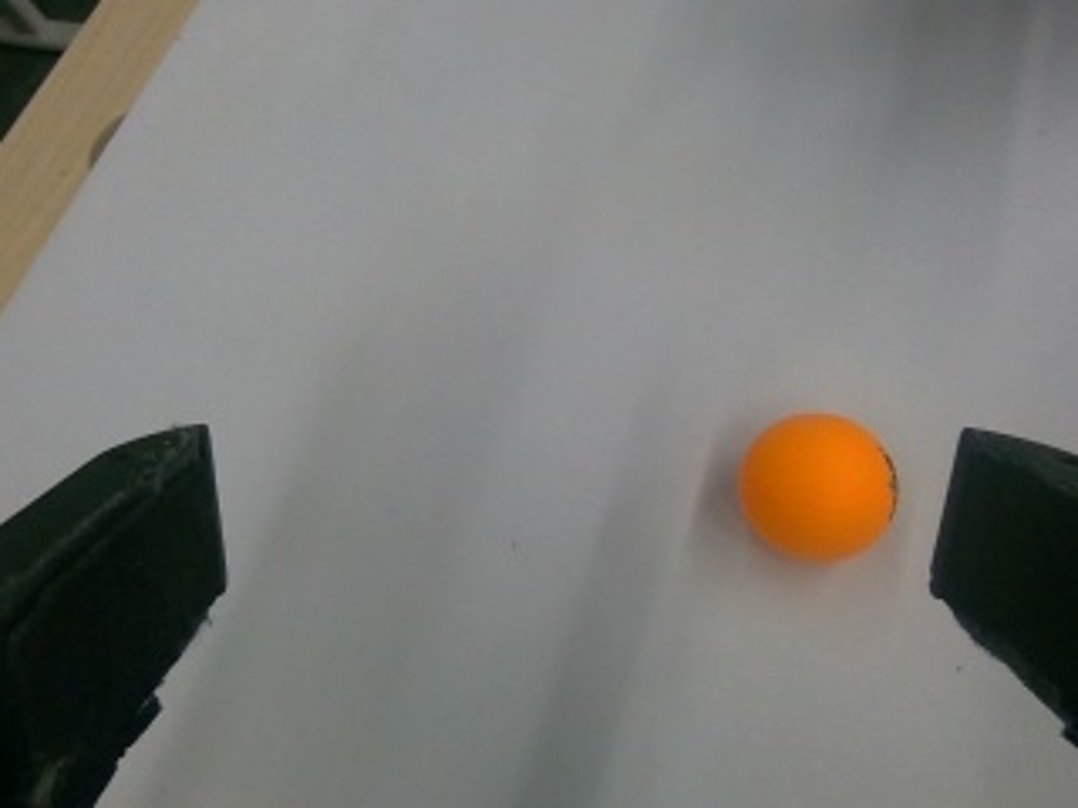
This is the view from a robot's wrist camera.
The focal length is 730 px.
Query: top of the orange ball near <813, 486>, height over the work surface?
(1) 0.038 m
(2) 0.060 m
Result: 1
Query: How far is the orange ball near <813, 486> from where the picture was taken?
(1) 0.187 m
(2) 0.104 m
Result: 1
